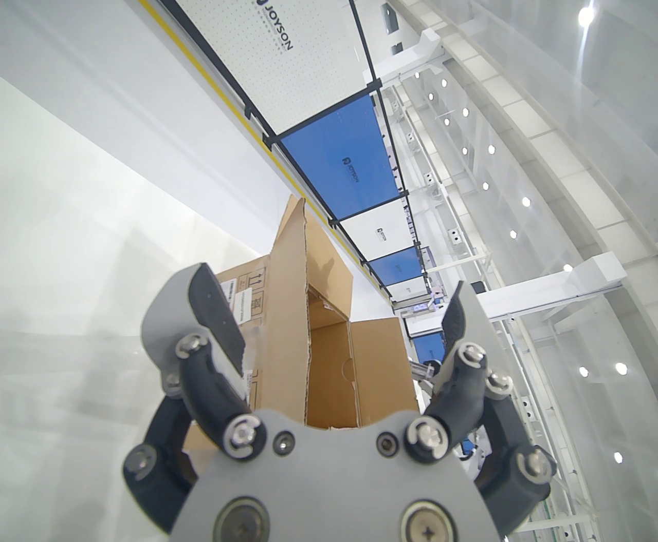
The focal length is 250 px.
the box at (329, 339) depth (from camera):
0.59 m
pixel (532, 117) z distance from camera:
4.90 m
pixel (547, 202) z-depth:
4.96 m
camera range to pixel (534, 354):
5.82 m
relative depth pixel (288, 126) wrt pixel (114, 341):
1.98 m
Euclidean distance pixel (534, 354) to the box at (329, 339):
7.41 m
